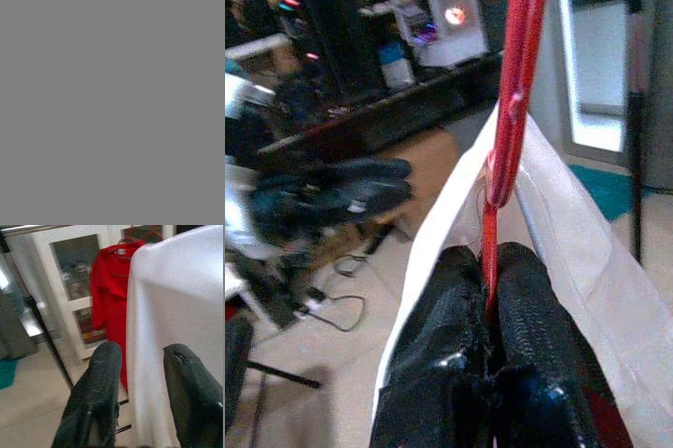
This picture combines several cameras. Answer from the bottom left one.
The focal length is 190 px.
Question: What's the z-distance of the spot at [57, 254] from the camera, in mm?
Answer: 922mm.

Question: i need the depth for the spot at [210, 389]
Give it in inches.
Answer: 2.3in.

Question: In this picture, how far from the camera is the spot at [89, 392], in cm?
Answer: 6.3cm.

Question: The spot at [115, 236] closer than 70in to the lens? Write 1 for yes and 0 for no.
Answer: 1

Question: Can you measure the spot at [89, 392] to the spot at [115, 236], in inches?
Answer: 39.3in.

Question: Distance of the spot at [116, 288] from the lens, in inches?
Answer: 23.7in.

